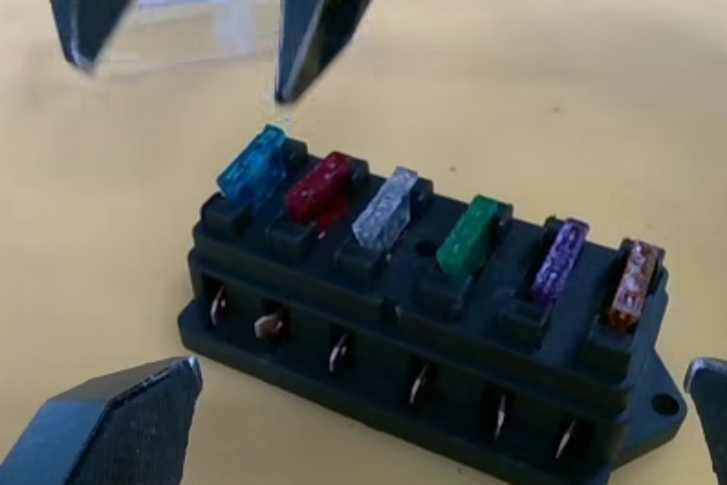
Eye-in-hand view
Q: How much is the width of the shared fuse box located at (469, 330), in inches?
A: 2.0 inches
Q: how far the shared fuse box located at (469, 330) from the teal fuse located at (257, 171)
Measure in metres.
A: 0.056 metres
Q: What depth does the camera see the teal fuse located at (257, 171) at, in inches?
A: 5.9 inches
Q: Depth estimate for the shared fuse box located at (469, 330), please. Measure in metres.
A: 0.130 metres
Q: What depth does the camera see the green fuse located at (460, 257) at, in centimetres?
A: 13.3 centimetres
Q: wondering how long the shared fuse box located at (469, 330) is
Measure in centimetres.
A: 10.6 centimetres
